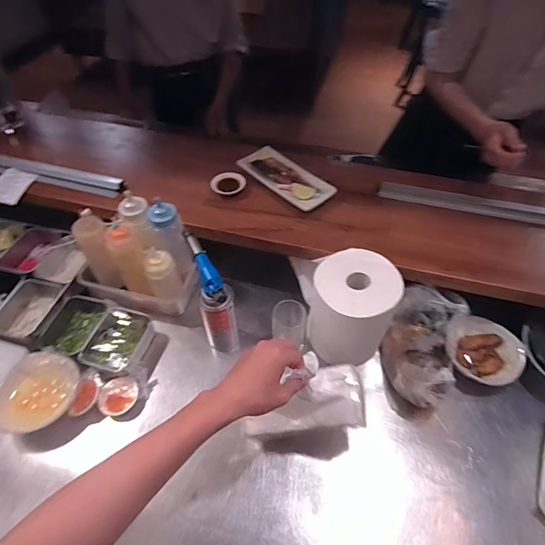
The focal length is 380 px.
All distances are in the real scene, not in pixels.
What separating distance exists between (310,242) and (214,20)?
3.452ft

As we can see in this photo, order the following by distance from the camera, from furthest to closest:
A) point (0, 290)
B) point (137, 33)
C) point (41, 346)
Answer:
point (137, 33)
point (0, 290)
point (41, 346)

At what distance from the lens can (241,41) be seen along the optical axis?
1.44 m

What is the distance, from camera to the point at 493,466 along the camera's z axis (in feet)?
2.24

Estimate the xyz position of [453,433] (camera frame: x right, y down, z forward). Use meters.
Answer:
(0.349, 0.311, 0.727)

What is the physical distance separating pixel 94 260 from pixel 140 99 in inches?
37.16

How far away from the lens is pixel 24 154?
1155 mm

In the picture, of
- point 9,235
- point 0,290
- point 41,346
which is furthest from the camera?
point 9,235

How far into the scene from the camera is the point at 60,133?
1191 millimetres

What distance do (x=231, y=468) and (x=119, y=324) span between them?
0.38 meters

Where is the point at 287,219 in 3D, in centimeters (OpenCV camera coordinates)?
(3.2, -11.6, 82.2)

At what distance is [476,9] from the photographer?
87.1 centimetres

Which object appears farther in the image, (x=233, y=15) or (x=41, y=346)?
(x=233, y=15)

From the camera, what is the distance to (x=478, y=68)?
948 millimetres

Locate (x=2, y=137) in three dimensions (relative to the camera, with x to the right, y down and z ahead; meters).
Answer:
(-0.775, -0.387, 1.081)

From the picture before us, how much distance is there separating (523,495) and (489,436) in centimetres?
10.2

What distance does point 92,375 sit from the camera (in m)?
0.76

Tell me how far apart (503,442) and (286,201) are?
2.107 ft

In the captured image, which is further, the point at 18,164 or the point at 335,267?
the point at 18,164

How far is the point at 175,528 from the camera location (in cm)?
62.5

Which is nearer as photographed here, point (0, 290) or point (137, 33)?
point (0, 290)

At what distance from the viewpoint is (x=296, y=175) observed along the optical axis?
87.8 centimetres

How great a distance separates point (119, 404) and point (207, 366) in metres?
0.20
